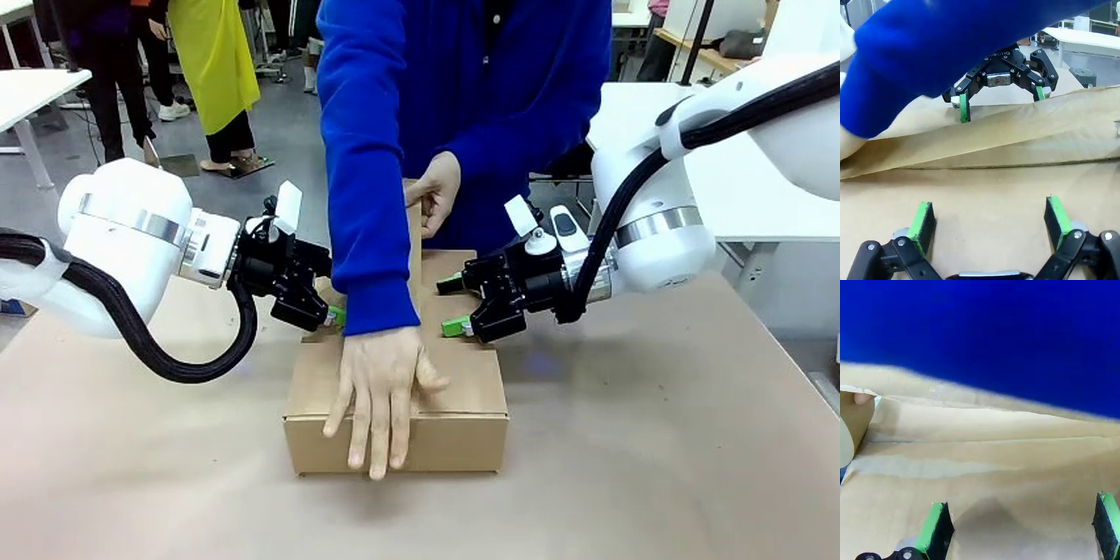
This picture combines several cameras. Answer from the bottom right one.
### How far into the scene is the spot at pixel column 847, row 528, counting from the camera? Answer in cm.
It's about 17.6 centimeters away.

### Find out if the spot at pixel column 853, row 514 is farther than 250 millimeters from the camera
No

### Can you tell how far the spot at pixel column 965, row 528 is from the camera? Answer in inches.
About 6.2 inches from the camera.

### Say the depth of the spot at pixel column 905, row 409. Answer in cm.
Depth: 25.6 centimeters.

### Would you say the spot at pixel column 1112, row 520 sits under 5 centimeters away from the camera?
No

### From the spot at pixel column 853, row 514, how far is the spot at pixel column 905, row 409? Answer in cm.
Roughly 11.2 centimeters.

